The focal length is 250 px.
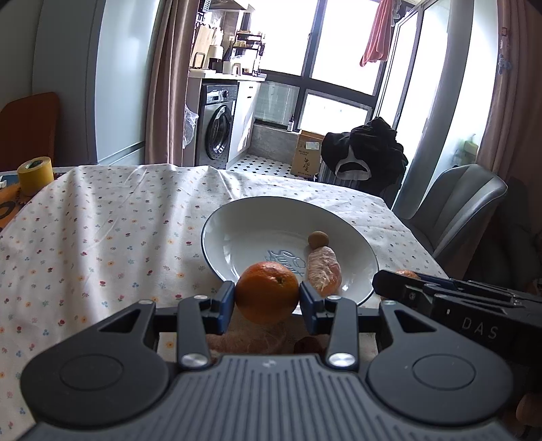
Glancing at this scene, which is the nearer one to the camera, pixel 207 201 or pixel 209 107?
pixel 207 201

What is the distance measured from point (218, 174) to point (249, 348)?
1.168 feet

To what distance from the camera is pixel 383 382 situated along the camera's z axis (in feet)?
0.155

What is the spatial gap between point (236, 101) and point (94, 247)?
201.1 centimetres

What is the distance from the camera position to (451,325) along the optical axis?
0.090 m

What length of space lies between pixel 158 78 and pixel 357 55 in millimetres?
2153

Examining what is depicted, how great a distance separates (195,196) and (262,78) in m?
2.439

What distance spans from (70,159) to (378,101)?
103.97 inches

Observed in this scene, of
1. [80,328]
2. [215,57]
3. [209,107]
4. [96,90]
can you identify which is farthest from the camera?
[215,57]

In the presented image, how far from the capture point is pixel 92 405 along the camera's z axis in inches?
1.37

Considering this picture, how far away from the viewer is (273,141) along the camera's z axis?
2.692 metres

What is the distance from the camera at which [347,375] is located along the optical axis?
52mm

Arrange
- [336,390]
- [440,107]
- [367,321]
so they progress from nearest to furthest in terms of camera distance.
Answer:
[336,390]
[367,321]
[440,107]

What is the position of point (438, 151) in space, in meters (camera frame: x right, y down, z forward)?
(0.854, -0.372, 1.010)

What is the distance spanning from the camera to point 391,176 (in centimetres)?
109.5

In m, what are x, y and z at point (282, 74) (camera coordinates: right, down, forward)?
(0.155, -1.661, 2.405)

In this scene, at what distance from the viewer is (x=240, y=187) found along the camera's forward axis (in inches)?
17.96

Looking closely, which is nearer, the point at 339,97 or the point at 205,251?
the point at 205,251

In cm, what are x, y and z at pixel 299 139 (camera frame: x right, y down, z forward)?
(30.6, -84.3, 234.9)

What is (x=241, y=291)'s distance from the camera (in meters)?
0.139

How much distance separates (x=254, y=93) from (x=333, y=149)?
1.586 metres

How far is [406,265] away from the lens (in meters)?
0.345

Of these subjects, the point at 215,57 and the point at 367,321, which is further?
the point at 215,57
